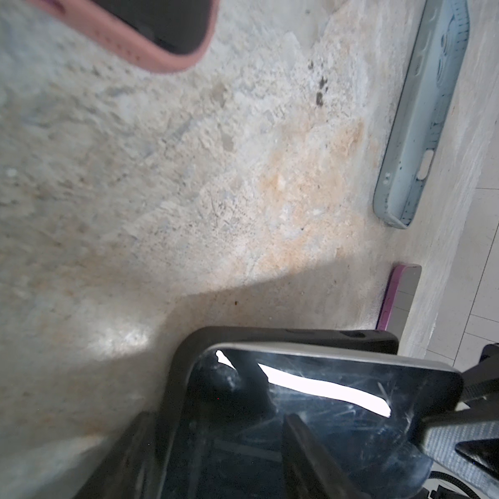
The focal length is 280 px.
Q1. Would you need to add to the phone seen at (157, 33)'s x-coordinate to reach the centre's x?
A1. yes

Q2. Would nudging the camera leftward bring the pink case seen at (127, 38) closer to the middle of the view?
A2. yes

